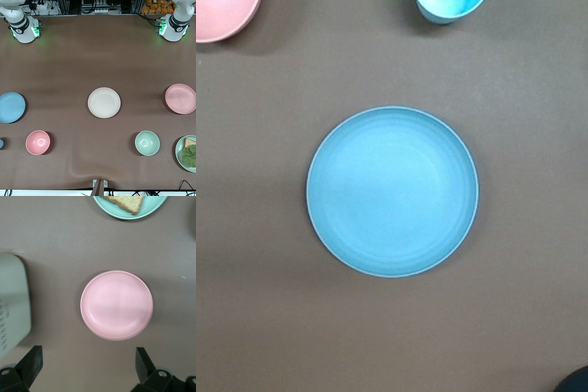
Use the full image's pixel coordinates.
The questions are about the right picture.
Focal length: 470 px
**Question:** What would you say the width of the blue plate at (391,191) is?
**Answer:** I'd put it at 20.3 cm.

**Question:** Guess how far the blue plate at (391,191) is from the lens.
**Answer:** It's roughly 56.4 cm from the lens.

